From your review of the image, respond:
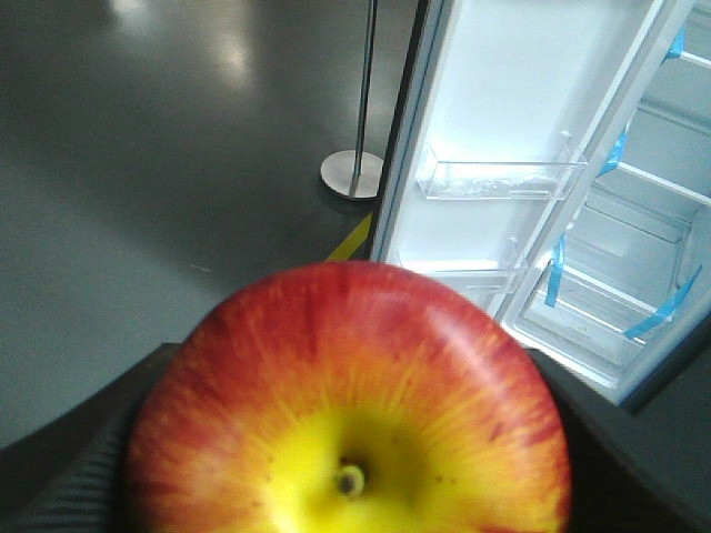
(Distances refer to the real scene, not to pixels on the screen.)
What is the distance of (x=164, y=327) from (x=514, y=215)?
0.968 metres

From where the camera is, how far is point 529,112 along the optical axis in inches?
36.48

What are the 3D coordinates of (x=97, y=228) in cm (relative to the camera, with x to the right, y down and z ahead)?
(-80.0, -6.9, 172.9)

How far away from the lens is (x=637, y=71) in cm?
88.1

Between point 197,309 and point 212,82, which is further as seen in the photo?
point 212,82

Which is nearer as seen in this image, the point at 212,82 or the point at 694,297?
the point at 694,297

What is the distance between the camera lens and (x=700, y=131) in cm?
135.6

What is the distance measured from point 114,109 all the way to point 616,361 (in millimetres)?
1976

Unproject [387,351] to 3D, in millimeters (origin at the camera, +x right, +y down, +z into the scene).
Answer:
(5, 16, 86)

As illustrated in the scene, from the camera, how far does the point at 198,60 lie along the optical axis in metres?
2.521

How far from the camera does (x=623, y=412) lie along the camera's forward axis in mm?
96

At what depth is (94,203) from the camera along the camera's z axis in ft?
5.911

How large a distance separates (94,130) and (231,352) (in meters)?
2.248

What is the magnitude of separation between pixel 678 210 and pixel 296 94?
1559 millimetres

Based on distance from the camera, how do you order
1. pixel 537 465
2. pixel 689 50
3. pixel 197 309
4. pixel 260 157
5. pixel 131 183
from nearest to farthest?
pixel 537 465
pixel 689 50
pixel 197 309
pixel 131 183
pixel 260 157

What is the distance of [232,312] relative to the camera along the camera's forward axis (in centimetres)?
9.4

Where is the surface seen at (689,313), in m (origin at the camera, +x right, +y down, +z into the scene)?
(0.728, 0.138, 1.196)

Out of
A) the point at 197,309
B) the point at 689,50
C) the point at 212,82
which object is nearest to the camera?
the point at 689,50

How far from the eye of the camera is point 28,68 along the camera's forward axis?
2.328m

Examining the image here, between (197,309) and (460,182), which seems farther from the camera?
(197,309)

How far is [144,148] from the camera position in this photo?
6.665 feet

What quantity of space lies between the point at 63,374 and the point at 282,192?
0.897 meters

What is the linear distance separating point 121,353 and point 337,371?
4.897ft
